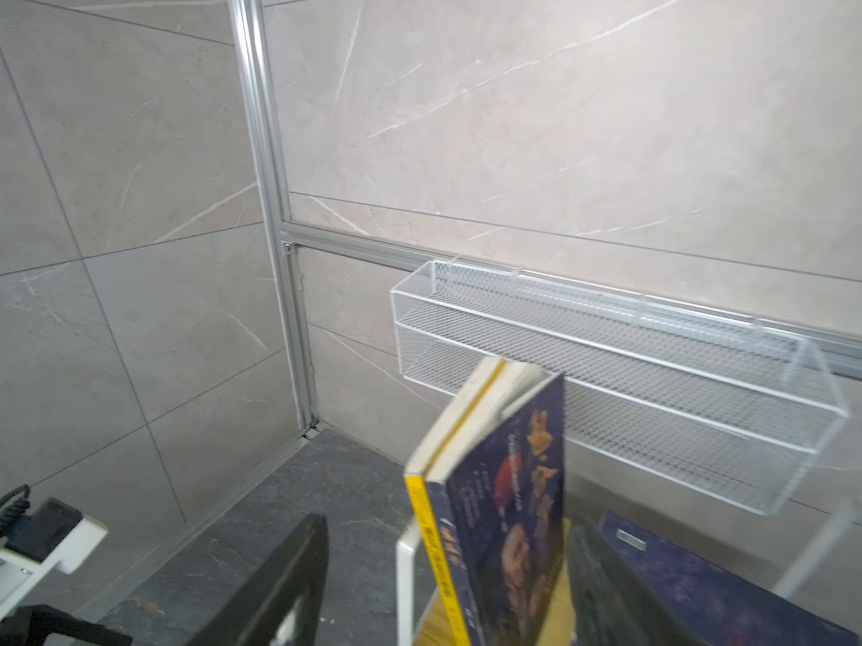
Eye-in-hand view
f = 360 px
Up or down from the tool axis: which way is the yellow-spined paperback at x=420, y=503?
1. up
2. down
2
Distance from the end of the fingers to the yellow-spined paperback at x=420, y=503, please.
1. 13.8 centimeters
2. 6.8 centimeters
1
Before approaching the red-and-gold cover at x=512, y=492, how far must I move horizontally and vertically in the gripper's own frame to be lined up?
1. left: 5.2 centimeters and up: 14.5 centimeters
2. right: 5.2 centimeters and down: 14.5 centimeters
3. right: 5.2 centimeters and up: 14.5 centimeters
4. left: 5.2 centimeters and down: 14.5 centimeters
2
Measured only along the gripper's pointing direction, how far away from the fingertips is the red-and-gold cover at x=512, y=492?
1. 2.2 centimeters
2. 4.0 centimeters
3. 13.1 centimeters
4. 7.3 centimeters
3
